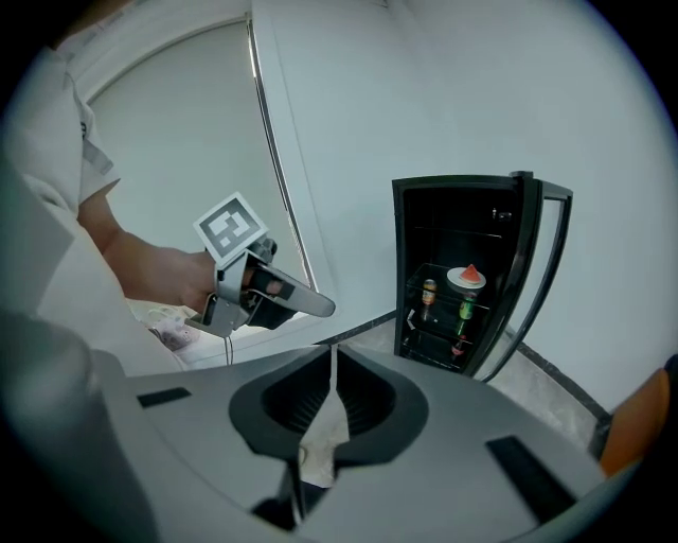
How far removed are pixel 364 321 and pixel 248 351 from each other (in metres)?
0.882

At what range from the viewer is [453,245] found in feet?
2.034

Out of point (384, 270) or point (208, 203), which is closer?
point (208, 203)

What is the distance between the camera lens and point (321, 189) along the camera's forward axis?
74.1 centimetres

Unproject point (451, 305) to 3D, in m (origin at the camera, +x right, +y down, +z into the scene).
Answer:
(0.562, 0.182, 0.695)

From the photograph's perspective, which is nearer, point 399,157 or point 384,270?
point 399,157

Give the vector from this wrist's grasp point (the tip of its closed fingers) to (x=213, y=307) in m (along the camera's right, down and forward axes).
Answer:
(-0.138, -0.010, 0.048)

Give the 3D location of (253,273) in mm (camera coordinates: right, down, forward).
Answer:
(-95, 4, 166)

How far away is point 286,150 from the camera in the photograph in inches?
24.14

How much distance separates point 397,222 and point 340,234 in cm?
40.8

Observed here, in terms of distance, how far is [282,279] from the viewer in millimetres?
172

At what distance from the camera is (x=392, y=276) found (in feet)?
3.680

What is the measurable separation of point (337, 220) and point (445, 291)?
66.3 cm

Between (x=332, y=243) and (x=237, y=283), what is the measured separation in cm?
75.0

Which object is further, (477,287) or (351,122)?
(351,122)

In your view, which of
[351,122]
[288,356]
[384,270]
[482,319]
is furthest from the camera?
[384,270]

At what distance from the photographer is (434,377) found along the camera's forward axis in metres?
0.061

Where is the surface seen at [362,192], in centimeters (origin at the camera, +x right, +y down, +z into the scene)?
(12.7, -41.9, 81.5)

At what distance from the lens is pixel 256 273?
16.7 cm

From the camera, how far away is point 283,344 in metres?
1.020

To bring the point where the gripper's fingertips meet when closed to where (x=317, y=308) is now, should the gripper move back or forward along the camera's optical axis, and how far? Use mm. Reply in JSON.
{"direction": "forward", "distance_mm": 89}

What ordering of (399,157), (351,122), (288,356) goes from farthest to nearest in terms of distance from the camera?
(399,157), (351,122), (288,356)

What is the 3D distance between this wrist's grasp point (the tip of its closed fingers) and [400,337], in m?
0.761

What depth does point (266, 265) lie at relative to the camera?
169 millimetres

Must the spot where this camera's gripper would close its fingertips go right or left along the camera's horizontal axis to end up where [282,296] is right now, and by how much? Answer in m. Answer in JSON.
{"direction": "left", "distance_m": 0.058}

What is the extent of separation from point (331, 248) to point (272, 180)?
0.504 metres

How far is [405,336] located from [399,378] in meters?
0.813
